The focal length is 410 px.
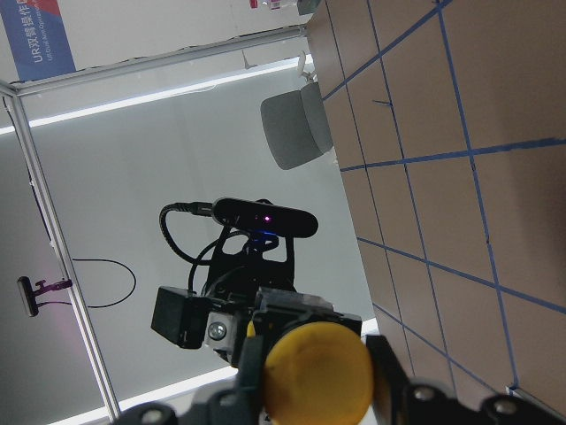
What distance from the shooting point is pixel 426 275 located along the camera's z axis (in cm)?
97.2

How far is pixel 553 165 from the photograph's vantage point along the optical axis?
0.527m

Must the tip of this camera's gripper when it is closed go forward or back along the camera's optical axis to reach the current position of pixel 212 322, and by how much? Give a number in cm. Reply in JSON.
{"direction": "forward", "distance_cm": 6.1}

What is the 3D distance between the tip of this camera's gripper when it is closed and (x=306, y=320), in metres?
0.015

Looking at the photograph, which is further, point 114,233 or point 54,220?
point 114,233

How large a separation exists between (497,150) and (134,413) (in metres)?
0.646

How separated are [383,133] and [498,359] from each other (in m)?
0.538

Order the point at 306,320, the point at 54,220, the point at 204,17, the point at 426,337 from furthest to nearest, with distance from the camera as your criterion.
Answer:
the point at 204,17, the point at 54,220, the point at 426,337, the point at 306,320

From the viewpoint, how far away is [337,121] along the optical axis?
1.279 m

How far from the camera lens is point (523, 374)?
2.324ft

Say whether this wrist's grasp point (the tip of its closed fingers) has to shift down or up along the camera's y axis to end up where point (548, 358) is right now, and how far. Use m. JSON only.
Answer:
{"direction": "down", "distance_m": 0.168}

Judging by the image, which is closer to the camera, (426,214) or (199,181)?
(426,214)

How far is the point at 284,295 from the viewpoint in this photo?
20.0 centimetres

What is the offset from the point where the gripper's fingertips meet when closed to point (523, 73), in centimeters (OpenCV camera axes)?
(29.8, -23.7, 37.1)

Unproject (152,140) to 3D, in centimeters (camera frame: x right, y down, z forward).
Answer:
(-75.0, -41.0, 233.4)

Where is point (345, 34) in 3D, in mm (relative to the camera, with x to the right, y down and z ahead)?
(153, -452, 1041)

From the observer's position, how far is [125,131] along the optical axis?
2.309 metres

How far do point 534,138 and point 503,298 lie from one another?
0.299 meters

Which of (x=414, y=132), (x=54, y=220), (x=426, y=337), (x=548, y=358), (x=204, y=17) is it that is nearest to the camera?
(x=548, y=358)

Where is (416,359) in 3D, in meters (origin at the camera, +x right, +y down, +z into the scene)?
(0.378, 0.421, 1.176)

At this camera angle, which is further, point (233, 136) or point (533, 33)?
point (233, 136)

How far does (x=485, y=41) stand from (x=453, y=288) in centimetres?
49.8

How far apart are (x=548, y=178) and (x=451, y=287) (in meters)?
0.388

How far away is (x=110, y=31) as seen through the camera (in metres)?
2.274

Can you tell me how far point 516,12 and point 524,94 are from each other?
102 millimetres

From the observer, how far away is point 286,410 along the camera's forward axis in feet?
0.434

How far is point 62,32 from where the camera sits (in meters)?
2.241
